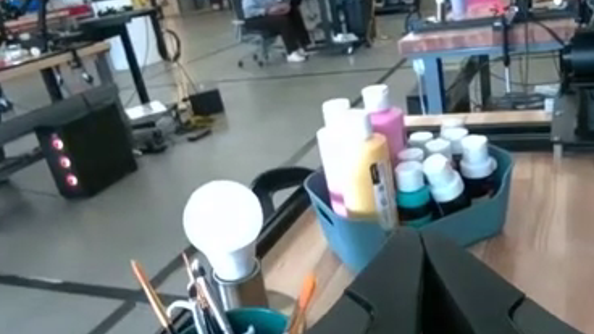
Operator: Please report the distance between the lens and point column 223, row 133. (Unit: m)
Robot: approximately 4.22 m
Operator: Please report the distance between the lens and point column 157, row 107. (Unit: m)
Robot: approximately 4.39 m
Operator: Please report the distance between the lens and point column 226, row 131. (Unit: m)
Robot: approximately 4.25 m
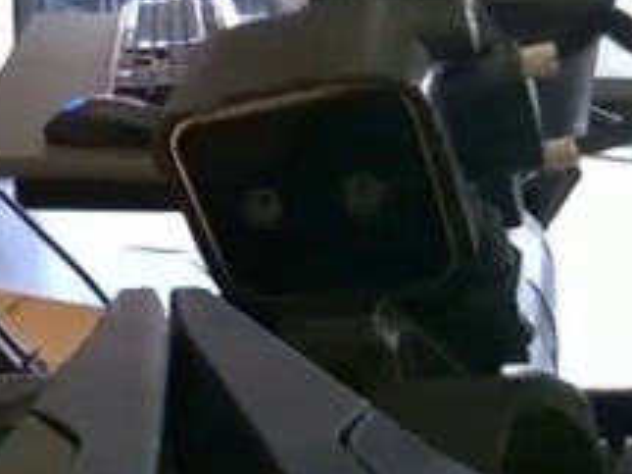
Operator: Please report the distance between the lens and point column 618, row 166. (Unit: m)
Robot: approximately 3.41 m
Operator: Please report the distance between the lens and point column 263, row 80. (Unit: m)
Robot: approximately 0.17 m
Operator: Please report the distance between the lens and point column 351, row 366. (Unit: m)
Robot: approximately 0.18 m
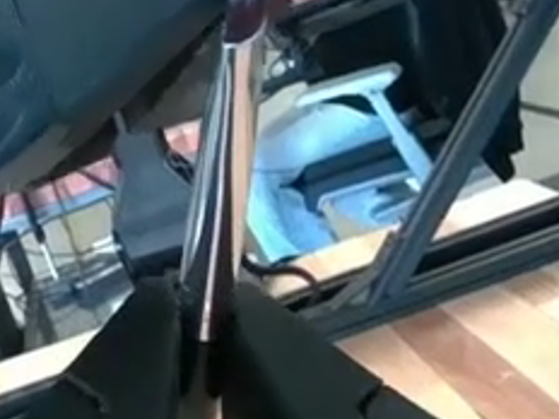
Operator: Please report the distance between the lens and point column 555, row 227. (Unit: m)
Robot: approximately 0.70 m
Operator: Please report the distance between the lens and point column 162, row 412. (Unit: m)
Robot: approximately 0.07 m
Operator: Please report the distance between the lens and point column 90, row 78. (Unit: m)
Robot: approximately 0.09 m
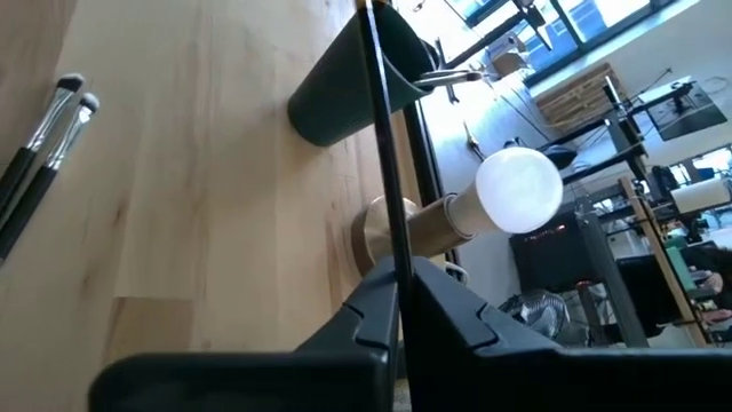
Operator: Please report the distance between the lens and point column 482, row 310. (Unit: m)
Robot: approximately 0.07 m
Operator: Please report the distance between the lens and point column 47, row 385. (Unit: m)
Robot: approximately 0.15 m
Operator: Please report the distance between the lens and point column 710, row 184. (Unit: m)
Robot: approximately 2.37 m
